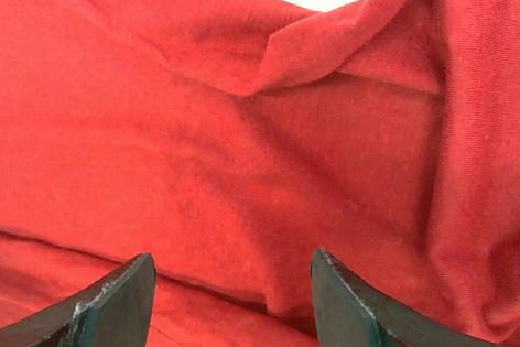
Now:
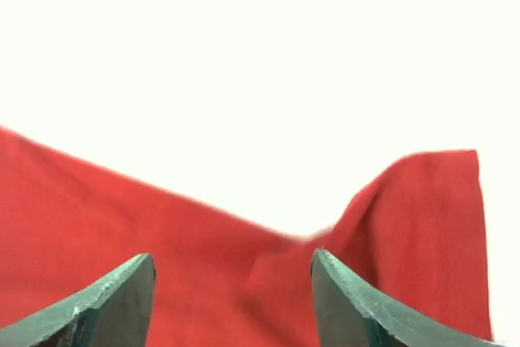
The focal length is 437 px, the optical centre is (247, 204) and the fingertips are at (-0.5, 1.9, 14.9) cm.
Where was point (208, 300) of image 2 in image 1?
[209, 115]
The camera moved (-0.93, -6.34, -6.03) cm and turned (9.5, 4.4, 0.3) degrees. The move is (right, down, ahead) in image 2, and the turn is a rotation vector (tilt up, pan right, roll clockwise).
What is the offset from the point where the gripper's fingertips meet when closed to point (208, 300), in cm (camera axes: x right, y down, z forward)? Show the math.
In image 1: (209, 115)
Lens distortion: small
Without the rotation = (209, 115) rotated by (-9.5, -4.4, -0.3) degrees = (176, 188)
Shift in y = 188 − 300 = -112 px
Pixels from centre = 188 − 204 = -16 px
Depth = (focal length × move down − pixels from centre × move ahead) / shift = (437 × (-6.34) − (-16) × (-6.03)) / (-112) = (-2770.58 − 96.48) / (-112) = -2867.06 / (-112) = 25.6 cm
Right of the camera = (x − centre x) × depth / focal length = (208 − 247) × 25.6 / 437 = -2.3 cm
Down from the camera = (y − centre y) × depth / focal length = (300 − 204) × 25.6 / 437 = 5.6 cm
Offset = (right, down, depth) − fingertips = (-2.3, 5.6, 25.6) − (-0.5, 1.9, 14.9) = (-1.8, 3.7, 10.7) cm
Is that point where the fingertips would close? no
